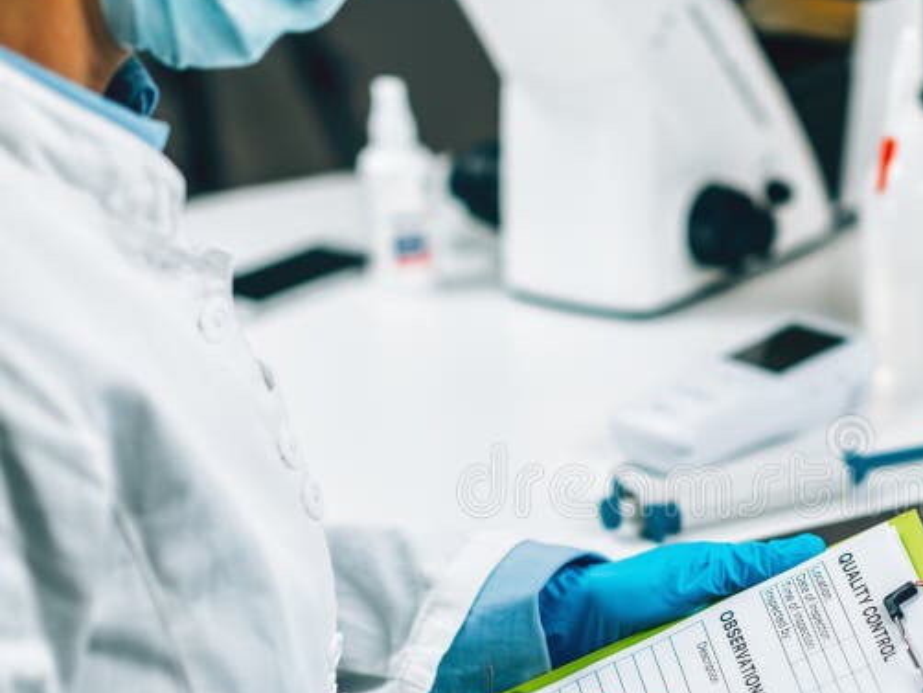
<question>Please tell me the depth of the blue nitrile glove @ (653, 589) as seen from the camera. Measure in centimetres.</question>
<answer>~120.6 centimetres</answer>
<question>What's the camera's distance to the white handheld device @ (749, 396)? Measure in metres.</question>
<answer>~1.431 metres</answer>
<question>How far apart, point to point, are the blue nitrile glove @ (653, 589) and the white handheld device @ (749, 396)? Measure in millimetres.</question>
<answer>~250 millimetres</answer>
